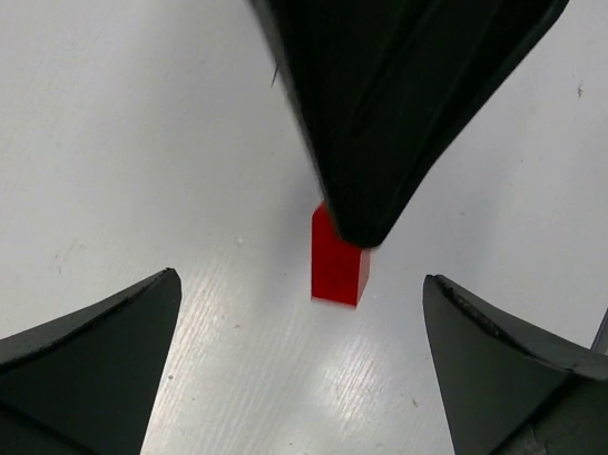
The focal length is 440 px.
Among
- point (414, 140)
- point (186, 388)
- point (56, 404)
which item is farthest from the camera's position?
point (186, 388)

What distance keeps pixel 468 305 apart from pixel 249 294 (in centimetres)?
22.5

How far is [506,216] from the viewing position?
32.6 cm

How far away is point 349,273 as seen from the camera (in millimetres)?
145

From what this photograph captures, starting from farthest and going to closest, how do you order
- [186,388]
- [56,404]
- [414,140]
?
[186,388], [414,140], [56,404]

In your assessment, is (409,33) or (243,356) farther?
(243,356)

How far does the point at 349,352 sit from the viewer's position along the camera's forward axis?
1.045 feet

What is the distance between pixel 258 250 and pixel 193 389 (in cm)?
11.0

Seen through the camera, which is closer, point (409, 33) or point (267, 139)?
point (409, 33)

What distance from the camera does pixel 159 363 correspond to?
133 millimetres

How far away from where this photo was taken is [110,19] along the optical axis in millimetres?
322

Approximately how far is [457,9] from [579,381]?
7.6cm

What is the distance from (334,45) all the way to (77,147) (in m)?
0.281

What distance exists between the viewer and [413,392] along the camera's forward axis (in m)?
0.319

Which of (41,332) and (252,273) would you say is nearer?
(41,332)

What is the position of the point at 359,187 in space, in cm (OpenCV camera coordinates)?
(1.5, -1.1, 11.5)

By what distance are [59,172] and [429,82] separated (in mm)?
297

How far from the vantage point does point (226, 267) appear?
0.318 meters

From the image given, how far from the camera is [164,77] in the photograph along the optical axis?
0.322 meters

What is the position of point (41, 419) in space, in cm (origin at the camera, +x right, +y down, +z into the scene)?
(-4.7, 3.4, 7.8)

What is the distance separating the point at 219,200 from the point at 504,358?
10.23 inches

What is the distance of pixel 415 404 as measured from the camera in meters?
0.319

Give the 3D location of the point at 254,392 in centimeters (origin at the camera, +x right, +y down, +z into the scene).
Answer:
(-3.6, 11.9, 31.5)
